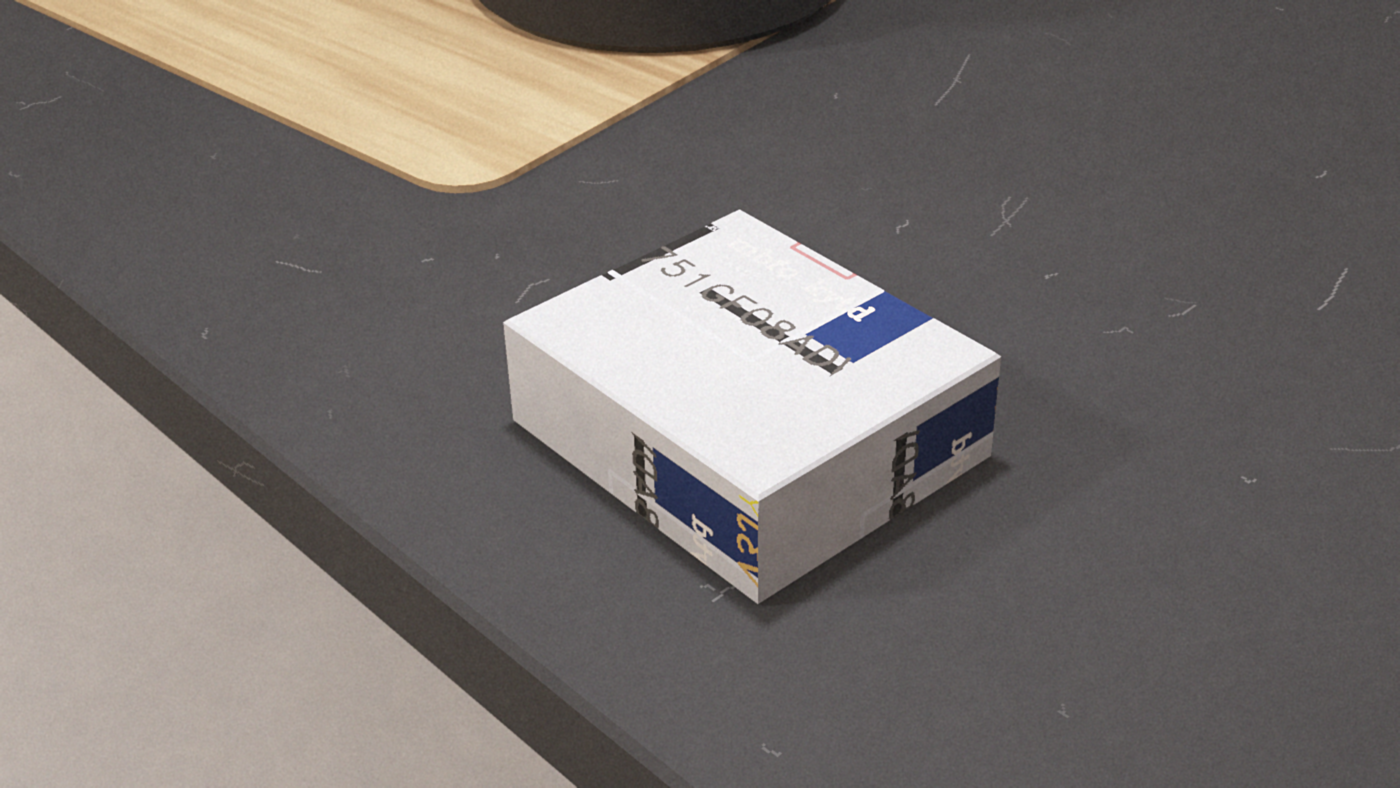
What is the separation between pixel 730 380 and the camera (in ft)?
1.211

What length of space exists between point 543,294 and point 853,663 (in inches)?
5.84

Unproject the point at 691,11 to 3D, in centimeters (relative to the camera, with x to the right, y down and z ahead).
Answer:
(-0.3, -11.7, 54.1)

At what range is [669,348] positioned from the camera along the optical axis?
37.9cm

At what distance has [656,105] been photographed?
20.85 inches

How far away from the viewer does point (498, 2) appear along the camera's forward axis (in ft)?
1.850

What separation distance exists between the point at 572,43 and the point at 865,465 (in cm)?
24.4

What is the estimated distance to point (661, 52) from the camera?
1.811 feet

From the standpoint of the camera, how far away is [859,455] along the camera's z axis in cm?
35.6

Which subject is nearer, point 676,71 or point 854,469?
point 854,469

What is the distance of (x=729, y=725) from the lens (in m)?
0.330

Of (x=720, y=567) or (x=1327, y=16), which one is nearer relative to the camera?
(x=720, y=567)

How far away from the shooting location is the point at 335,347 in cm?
43.1

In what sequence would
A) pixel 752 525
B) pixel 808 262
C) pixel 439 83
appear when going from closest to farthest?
pixel 752 525 → pixel 808 262 → pixel 439 83

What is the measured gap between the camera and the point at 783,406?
0.362m

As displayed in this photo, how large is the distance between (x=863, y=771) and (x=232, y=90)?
319mm

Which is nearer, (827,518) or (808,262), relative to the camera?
(827,518)

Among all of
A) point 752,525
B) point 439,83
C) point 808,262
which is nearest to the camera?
point 752,525

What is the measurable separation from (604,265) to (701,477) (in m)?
0.121

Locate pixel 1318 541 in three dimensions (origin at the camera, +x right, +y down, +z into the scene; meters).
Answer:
(0.129, 0.031, 0.368)

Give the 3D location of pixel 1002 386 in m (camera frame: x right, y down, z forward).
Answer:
(0.071, -0.002, 0.414)

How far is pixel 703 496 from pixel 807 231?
0.445 feet

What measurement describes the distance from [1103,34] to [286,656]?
841 millimetres
